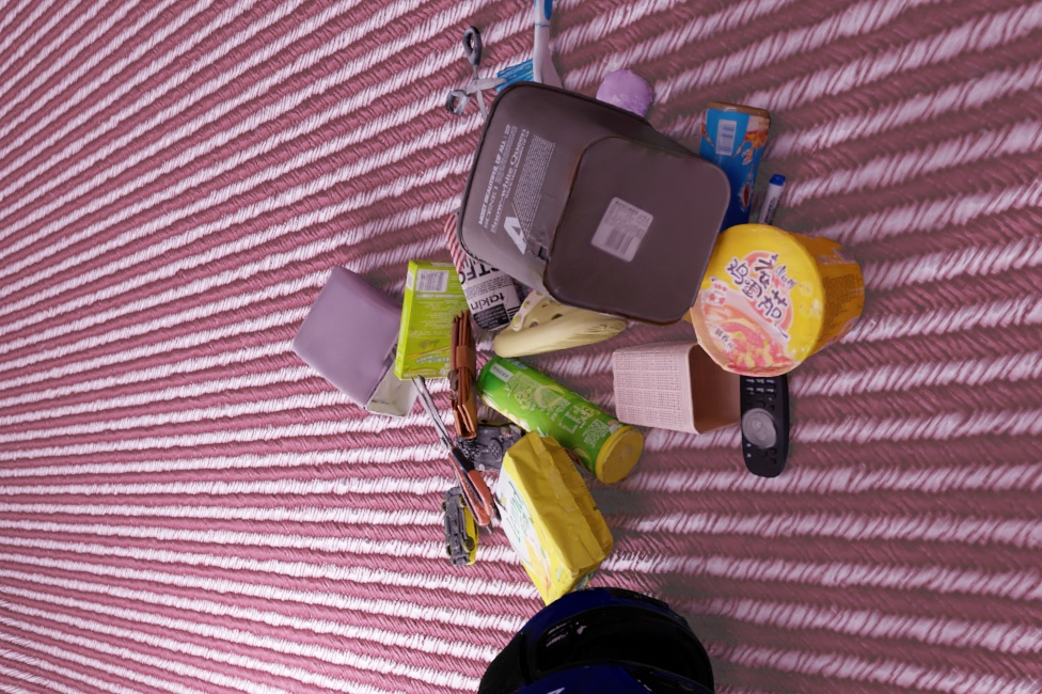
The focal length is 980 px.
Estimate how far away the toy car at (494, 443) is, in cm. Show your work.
Opposite edges: (512, 423), (479, 470)
Actual size: about 7.3 cm
Size in the image = sqrt((512 - 479)^2 + (470 - 423)^2) = 57 px
Depth = focal length * actual size / size in the image = 980 * 7.3 / 57 = 125.5 cm
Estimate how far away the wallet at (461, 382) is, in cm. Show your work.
Opposite edges: (460, 313), (464, 439)
Actual size: about 15.6 cm
Size in the image = sqrt((464 - 460)^2 + (439 - 313)^2) = 126 px
Depth = focal length * actual size / size in the image = 980 * 15.6 / 126 = 121.3 cm
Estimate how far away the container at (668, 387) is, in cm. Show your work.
Opposite edges: (613, 387), (739, 387)
Actual size: about 13.0 cm
Size in the image = 739 - 613 = 126 px
Depth = focal length * actual size / size in the image = 980 * 13.0 / 126 = 101.1 cm
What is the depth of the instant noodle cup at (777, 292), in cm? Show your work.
Opposite edges: (689, 311), (862, 311)
Actual size: about 15.9 cm
Size in the image = 862 - 689 = 173 px
Depth = focal length * actual size / size in the image = 980 * 15.9 / 173 = 90.1 cm
